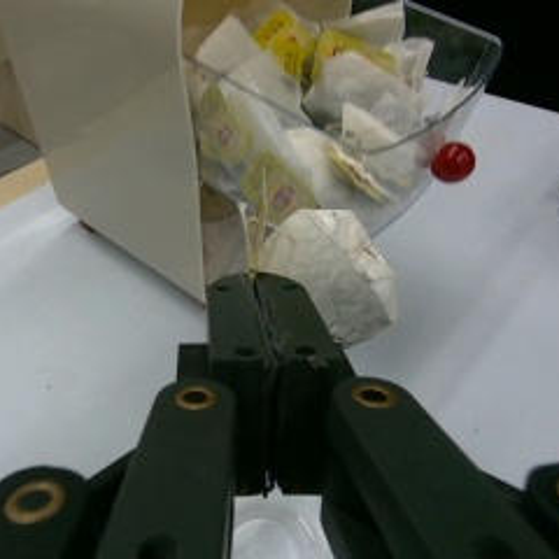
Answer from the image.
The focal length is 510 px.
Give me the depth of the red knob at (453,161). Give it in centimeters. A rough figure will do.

21 cm

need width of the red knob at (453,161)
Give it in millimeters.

17 mm

